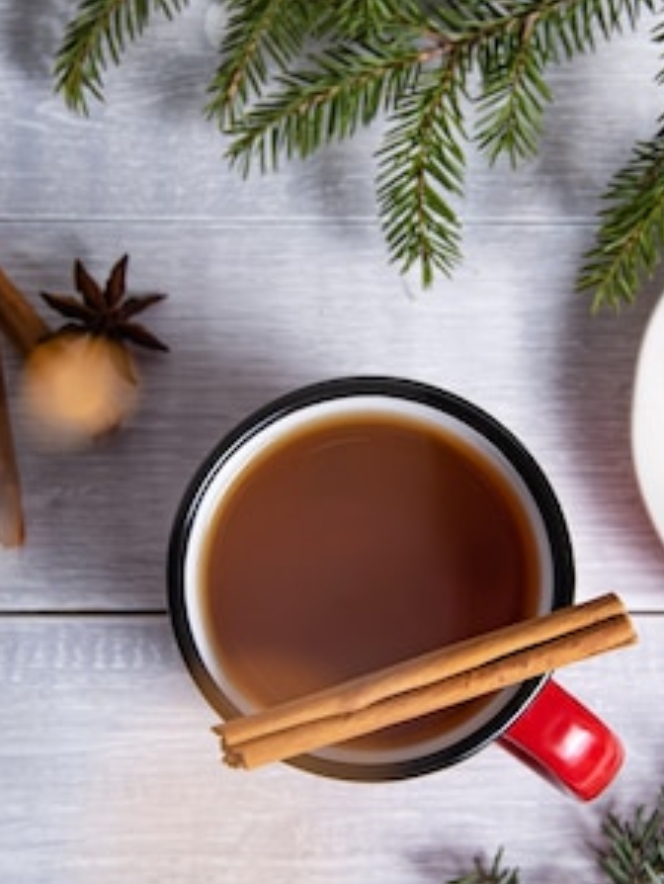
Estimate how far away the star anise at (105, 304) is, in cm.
77.0
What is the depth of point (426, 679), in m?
0.706
